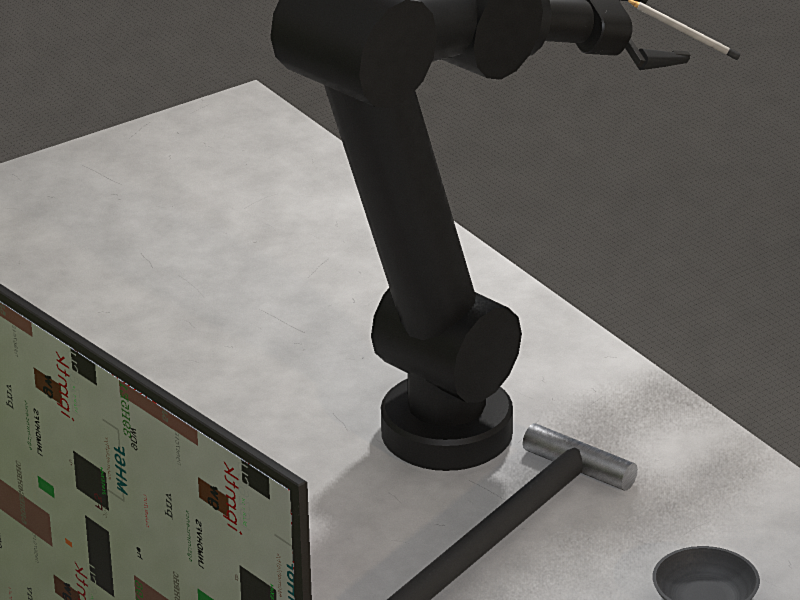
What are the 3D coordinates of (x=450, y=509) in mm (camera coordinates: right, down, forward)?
(46, 190, 2703)

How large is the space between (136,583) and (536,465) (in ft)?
2.004

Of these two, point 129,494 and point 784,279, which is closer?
point 129,494

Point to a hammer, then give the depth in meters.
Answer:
(521,505), 2.667 meters

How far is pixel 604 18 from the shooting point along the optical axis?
2.751 metres

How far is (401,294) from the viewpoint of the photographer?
266.6 cm

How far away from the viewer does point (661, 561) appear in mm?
2594

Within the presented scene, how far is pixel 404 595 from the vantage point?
2555 millimetres

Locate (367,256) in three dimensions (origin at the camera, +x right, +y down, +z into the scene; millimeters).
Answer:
(-34, -45, 3078)

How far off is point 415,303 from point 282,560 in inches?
24.67

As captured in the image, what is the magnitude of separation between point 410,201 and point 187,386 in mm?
408

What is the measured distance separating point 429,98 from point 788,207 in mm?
722

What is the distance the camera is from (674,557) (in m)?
2.603

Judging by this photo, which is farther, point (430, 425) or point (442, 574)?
point (430, 425)

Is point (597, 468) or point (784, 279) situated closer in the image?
point (597, 468)

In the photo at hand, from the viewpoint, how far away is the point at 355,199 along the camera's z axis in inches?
125.10

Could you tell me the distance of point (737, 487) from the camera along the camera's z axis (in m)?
2.725

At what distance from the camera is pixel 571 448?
2.739 metres
